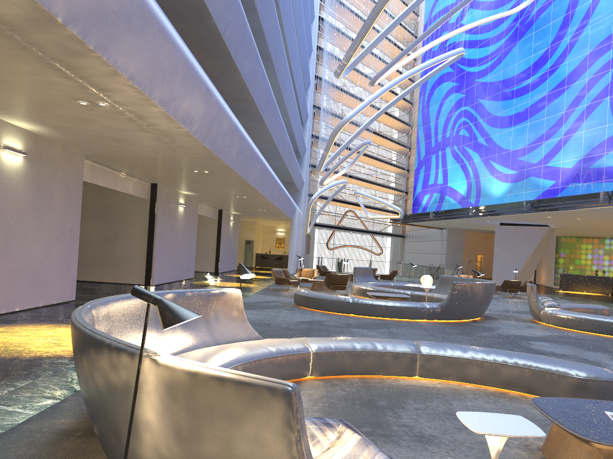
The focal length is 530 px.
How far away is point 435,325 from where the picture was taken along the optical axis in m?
11.9

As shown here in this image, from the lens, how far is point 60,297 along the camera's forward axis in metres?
11.6

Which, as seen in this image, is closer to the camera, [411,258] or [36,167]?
[36,167]

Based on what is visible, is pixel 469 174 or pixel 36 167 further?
pixel 469 174

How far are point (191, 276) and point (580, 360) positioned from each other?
1692 cm

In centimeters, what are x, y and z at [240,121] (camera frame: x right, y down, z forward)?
(-274, -528, 2222)

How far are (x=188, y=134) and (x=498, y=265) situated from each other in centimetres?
2900

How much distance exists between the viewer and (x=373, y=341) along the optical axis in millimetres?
6575

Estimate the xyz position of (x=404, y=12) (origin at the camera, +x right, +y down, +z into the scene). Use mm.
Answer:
(3924, -9426, 21270)

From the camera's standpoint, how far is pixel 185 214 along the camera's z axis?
69.6ft

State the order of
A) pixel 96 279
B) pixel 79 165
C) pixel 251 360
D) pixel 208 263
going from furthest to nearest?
pixel 208 263
pixel 96 279
pixel 79 165
pixel 251 360

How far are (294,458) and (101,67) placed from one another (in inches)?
218

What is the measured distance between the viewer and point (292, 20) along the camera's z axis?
23733 mm

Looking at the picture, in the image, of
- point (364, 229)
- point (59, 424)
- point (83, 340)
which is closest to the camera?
point (83, 340)

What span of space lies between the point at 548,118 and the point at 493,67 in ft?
22.6

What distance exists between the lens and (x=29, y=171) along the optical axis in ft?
33.2

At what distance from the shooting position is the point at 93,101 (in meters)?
7.67

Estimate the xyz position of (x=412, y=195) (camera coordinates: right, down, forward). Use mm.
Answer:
(11882, -5910, 59667)

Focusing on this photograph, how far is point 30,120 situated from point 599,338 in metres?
12.0

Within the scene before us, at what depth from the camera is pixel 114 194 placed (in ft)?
58.5

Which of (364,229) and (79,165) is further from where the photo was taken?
(364,229)

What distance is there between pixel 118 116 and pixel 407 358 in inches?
229

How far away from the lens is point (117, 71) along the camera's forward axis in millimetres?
6210
